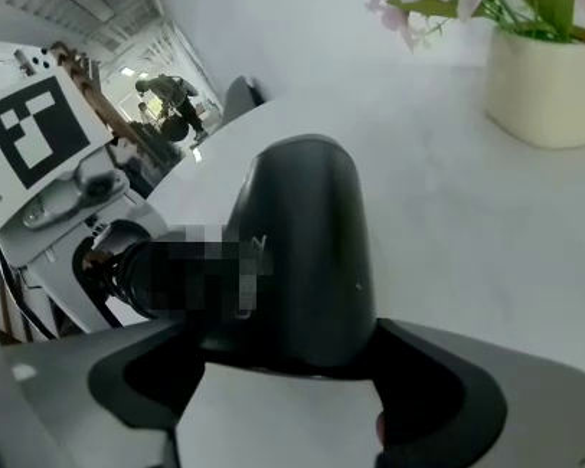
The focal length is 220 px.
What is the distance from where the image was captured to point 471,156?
138 millimetres

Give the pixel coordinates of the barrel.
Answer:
(301, 251)

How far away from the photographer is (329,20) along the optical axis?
32.9 cm

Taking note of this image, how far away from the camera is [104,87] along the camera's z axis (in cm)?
280.9

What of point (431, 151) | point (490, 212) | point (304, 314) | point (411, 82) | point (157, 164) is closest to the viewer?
point (304, 314)

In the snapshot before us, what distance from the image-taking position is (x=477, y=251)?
0.11 meters

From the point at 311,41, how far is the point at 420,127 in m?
0.46

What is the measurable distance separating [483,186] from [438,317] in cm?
9.9

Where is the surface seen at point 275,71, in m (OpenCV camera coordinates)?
(-0.066, -0.645, 0.723)

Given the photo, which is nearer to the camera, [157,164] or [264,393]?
[264,393]

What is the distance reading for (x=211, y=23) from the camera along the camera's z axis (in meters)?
0.85

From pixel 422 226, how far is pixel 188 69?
14.043ft

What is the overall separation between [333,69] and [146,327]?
1.991 feet

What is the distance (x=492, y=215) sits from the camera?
0.367ft

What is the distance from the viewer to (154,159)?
6.713 feet

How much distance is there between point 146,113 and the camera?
2806 millimetres

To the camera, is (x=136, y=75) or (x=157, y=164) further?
(x=136, y=75)

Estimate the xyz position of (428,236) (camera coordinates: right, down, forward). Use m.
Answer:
(0.088, 0.003, 0.128)
